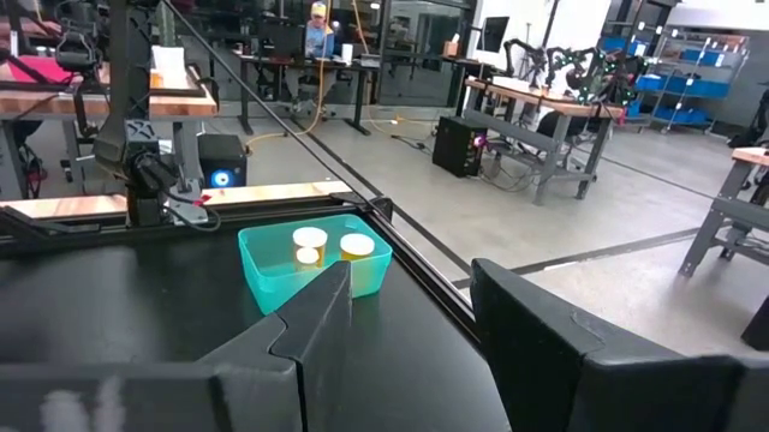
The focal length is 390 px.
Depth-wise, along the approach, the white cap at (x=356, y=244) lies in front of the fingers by 0.391 metres.
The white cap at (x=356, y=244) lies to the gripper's left.
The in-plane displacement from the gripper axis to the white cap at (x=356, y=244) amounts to 0.047 metres left and 0.173 metres down.
